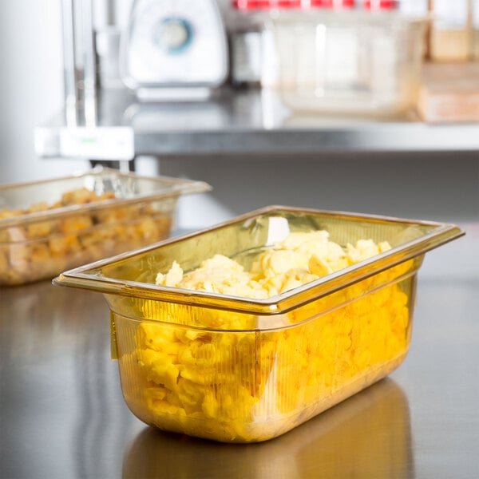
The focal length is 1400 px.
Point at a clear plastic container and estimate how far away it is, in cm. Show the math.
Location: (259, 338)
Opposite edges: (115, 357), (460, 235)
Size in pixels = √((460 - 115)² + (357 - 235)²) = 366 px
True size ≈ 26.4 cm
Depth = focal length · true size / size in pixels = 1400 · 26.4 / 366 = 101.0 cm
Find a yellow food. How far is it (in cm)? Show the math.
Location: (266, 361)
Opposite edges: (124, 392), (407, 296)
Size in pixels = √((407 - 124)² + (392 - 296)²) = 299 px
True size ≈ 21.5 cm
Depth = focal length · true size / size in pixels = 1400 · 21.5 / 299 = 100.7 cm
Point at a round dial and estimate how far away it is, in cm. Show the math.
Location: (173, 34)
Opposite edges: (153, 35), (192, 33)
Size in pixels = √((192 - 153)² + (35 - 33)²) = 39 px
True size ≈ 7.1 cm
Depth = focal length · true size / size in pixels = 1400 · 7.1 / 39 = 254.9 cm
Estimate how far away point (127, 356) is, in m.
1.027
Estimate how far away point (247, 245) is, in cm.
125.6
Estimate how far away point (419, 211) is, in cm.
286.9
